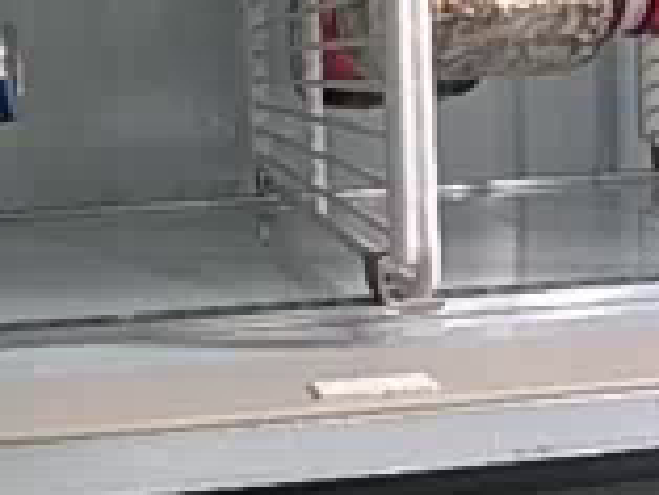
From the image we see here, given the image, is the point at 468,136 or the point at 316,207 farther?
the point at 468,136

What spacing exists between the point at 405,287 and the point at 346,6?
0.396 feet

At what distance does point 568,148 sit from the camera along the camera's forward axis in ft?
2.255

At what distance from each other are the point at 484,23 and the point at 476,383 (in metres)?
0.140

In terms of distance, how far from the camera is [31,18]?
575mm

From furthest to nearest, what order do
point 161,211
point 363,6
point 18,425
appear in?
point 161,211, point 363,6, point 18,425

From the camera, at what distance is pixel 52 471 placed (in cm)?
23.3

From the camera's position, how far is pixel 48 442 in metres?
0.235

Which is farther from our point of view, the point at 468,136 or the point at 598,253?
the point at 468,136

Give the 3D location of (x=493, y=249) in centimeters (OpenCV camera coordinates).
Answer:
(7.3, 0.0, 43.5)

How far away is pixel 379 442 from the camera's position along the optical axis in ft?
0.828

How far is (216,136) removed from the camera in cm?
61.7

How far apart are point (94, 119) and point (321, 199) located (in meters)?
0.217

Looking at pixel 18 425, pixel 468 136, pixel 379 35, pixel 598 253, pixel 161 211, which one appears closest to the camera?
pixel 18 425

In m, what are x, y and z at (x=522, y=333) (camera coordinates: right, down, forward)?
(0.062, 0.027, 0.320)

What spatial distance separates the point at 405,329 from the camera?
33.1cm

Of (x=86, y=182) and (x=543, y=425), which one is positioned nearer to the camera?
(x=543, y=425)

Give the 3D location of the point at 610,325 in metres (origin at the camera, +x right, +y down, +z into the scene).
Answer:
(0.094, 0.025, 0.333)

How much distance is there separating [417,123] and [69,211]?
13.60 inches

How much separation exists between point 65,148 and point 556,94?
353 mm

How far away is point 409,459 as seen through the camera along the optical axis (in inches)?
9.97

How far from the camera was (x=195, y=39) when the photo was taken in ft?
1.973

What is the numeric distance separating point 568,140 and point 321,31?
300 millimetres
